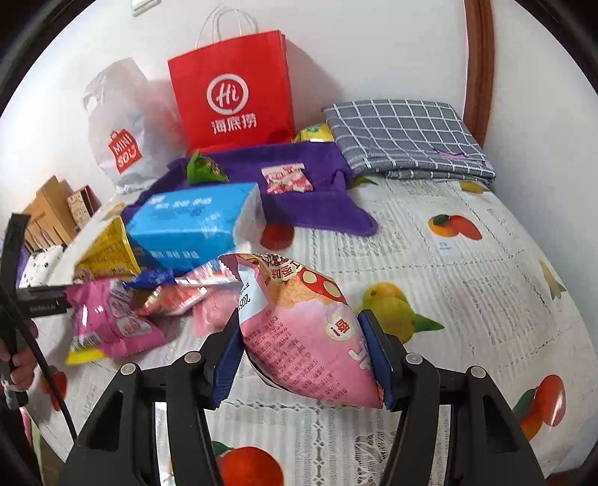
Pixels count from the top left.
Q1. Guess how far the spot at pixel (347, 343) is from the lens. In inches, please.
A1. About 3.4 in.

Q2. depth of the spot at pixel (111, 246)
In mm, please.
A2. About 180 mm.

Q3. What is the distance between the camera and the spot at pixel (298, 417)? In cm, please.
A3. About 12.3 cm.

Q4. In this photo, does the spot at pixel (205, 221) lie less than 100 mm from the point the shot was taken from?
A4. No.

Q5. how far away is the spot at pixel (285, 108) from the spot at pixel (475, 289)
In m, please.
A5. About 0.421 m.

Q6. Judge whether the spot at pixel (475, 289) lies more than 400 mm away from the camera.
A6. No.

